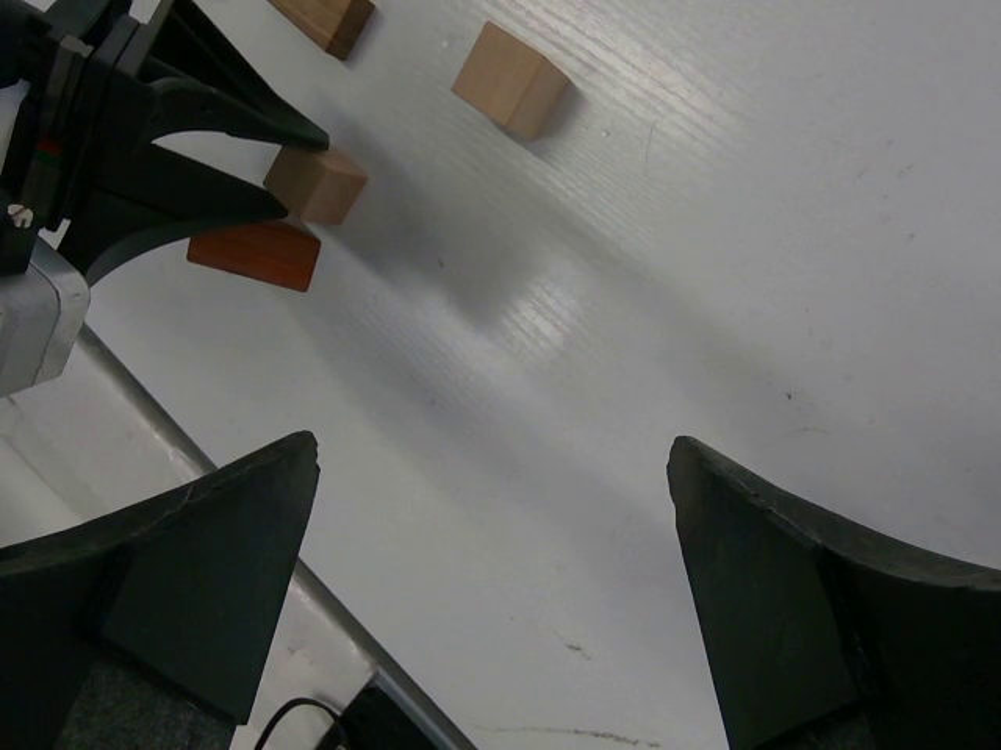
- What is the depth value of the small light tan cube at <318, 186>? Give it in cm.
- 27.9 cm.
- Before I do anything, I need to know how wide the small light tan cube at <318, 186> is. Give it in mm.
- 39 mm.
